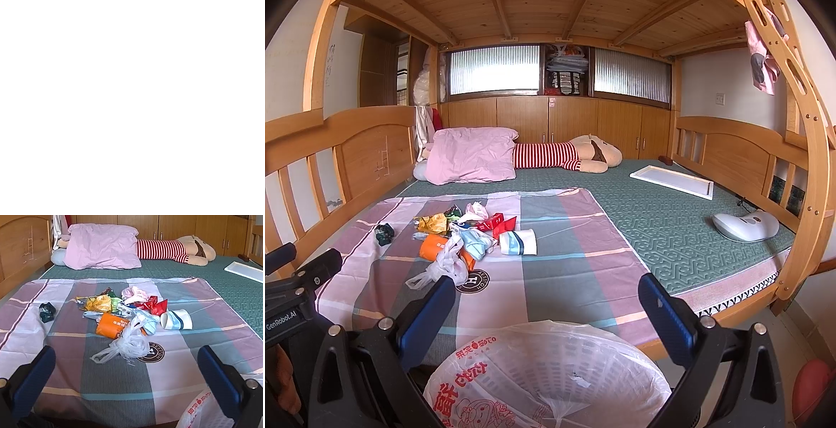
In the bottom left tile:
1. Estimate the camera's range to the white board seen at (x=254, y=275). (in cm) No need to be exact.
107 cm
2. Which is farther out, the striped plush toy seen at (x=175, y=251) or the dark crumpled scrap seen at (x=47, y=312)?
the striped plush toy
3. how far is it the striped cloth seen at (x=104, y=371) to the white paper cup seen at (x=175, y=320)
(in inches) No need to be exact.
10 in
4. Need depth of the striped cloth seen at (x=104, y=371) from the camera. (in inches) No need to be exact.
16 in
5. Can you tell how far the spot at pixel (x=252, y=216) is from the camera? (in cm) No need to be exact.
128 cm
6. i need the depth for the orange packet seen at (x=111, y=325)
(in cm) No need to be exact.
47 cm
